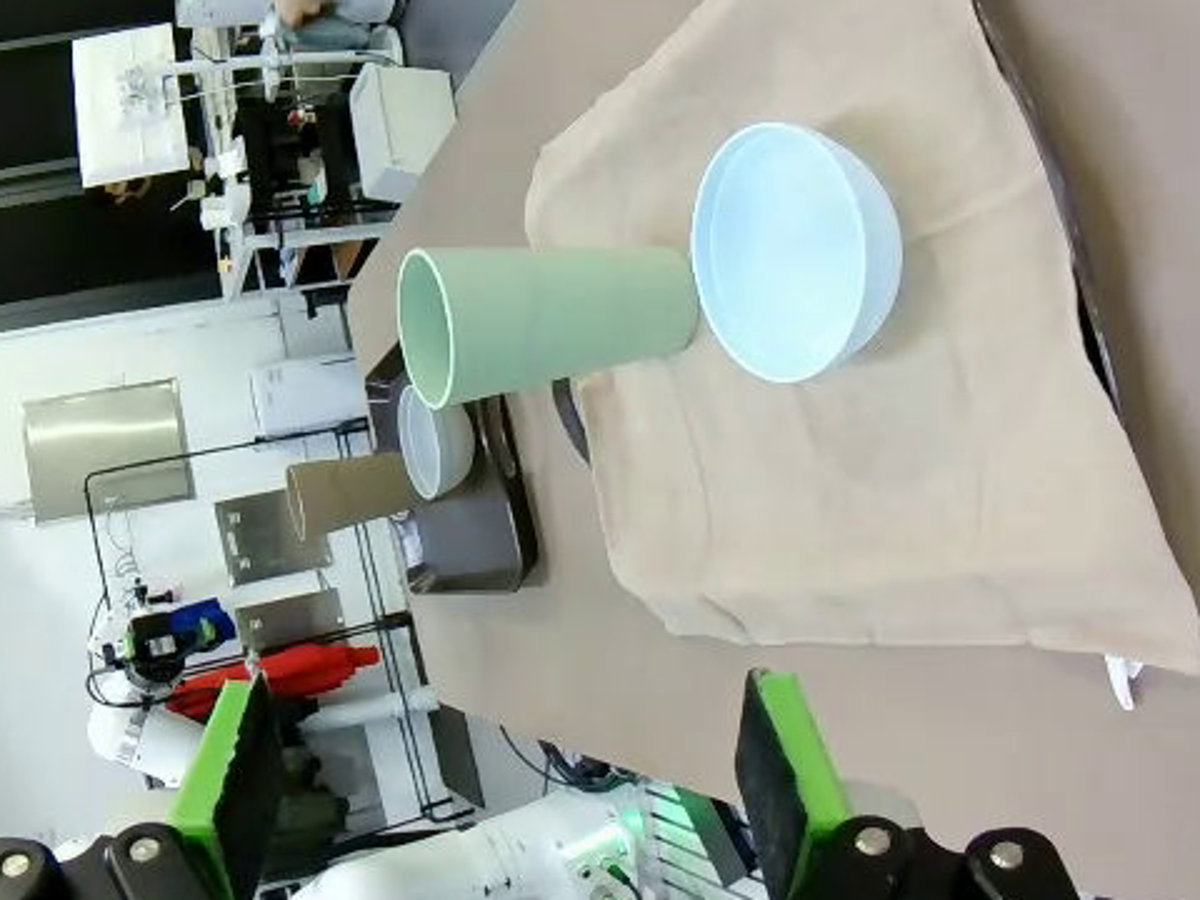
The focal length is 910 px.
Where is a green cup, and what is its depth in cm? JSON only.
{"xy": [548, 321], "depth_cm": 46.3}
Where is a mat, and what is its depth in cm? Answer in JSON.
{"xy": [886, 461], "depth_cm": 39.0}
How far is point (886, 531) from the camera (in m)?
0.392
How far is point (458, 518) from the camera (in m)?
0.966
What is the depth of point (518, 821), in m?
1.036
